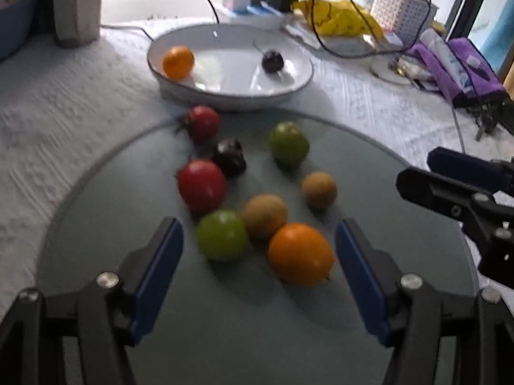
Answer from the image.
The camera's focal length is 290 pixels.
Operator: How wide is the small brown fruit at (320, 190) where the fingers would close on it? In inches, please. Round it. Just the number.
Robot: 1
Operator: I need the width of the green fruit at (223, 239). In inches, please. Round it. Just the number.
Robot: 1
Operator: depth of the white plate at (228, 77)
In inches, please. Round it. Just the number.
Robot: 12
